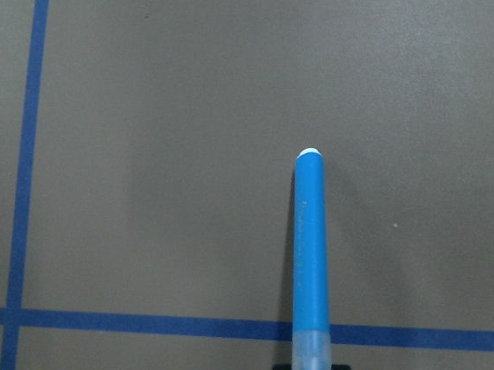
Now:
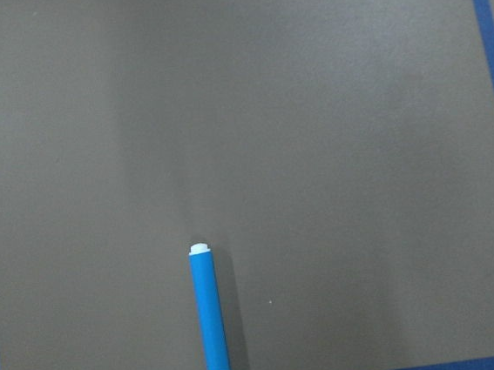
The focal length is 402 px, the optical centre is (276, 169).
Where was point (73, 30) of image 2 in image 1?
out of view
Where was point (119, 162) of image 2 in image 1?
[205, 49]
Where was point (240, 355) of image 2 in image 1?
hidden
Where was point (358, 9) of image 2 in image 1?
out of view
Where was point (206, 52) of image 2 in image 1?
out of view
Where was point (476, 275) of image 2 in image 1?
out of view
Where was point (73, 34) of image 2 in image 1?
out of view
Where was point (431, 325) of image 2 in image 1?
out of view
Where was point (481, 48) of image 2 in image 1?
out of view
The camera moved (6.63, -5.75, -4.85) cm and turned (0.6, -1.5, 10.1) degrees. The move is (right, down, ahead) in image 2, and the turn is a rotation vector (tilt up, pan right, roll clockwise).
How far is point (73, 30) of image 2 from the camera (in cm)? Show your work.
Match in image 1: out of view, so can't triangulate
Depth by eye ≈ 31.7 cm
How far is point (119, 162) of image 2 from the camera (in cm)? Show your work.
Match in image 1: (205, 49)
Lens distortion: small
Without the rotation = (205, 49) rotated by (-0.6, 1.5, -10.1) degrees = (197, 67)
Disparity in y = 67 − 162 = -95 px
Pixels from centre = 67 − 169 = -102 px
Depth = (focal length × move down − pixels from centre × move ahead) ÷ disparity = (402 × (-5.75) − (-102) × (-4.85)) ÷ (-95) = (-2311.5 − 494.7) ÷ (-95) = -2806.2 ÷ (-95) = 29.5 cm
